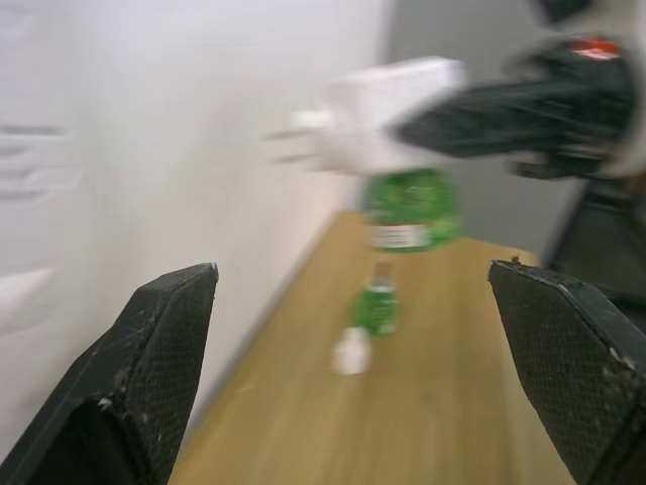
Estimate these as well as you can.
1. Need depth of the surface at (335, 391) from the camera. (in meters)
Roughly 0.341 m.
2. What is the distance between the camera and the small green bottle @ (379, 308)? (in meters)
I'd estimate 0.381 m.
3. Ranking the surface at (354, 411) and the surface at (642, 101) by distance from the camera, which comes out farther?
The surface at (354, 411) is further away.
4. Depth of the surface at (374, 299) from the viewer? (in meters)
Around 0.381 m.
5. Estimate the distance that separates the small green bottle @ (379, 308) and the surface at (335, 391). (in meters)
~0.087 m
